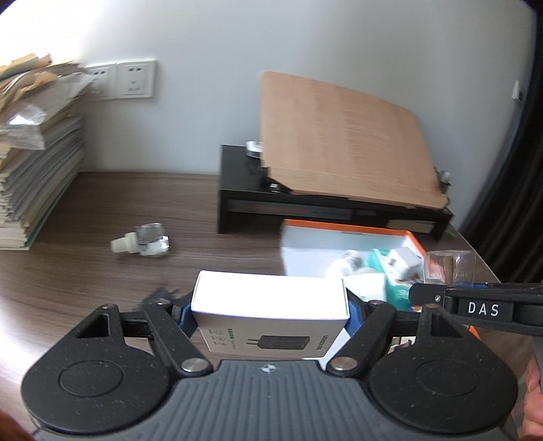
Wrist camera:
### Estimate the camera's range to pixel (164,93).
~16.4 in

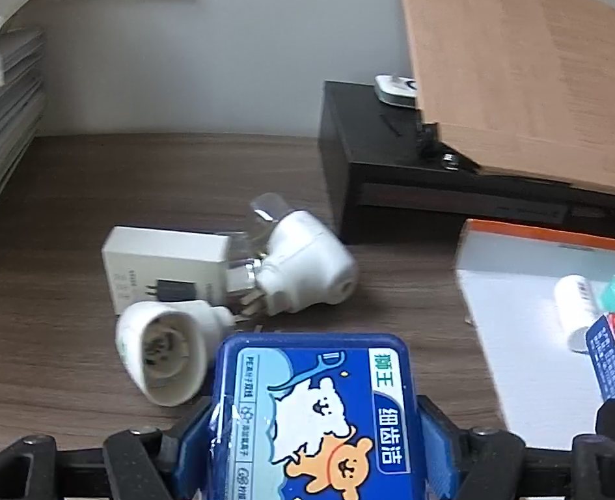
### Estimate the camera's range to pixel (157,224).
~15.5 in

